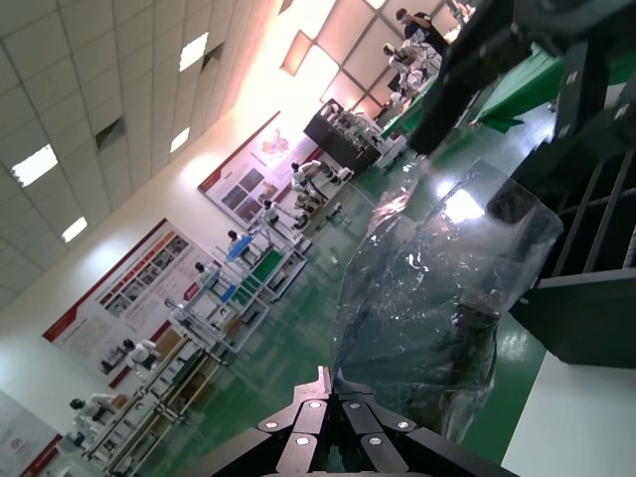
Checking: how far is point (x=221, y=91) from my camera right now, in feet? Round it.
27 feet
depth of point (x=228, y=387)
(in feet) Round it.
17 feet
please estimate depth for point (x=53, y=201)
(in feet) Round it.
19 feet
